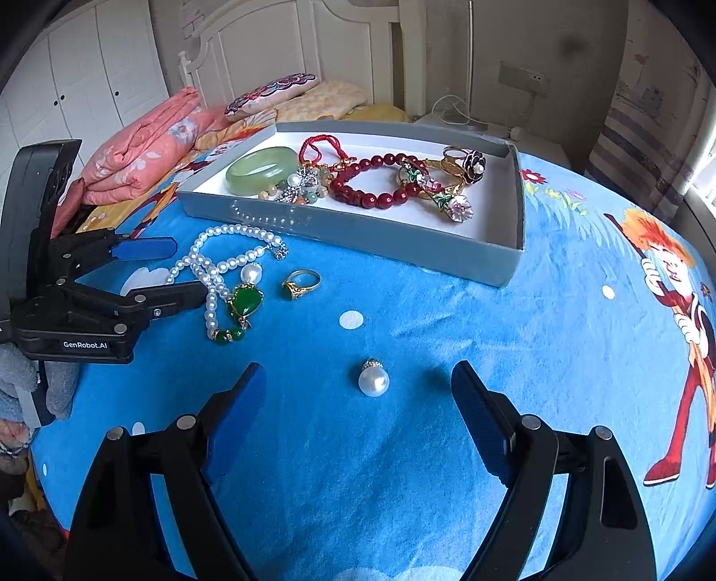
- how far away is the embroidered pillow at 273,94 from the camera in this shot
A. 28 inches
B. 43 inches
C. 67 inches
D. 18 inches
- A. 28 inches
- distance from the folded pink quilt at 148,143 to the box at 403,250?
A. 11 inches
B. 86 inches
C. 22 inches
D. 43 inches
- D. 43 inches
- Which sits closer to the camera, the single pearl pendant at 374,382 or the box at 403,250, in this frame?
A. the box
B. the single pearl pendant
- B. the single pearl pendant
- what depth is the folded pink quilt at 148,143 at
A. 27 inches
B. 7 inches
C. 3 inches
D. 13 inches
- A. 27 inches
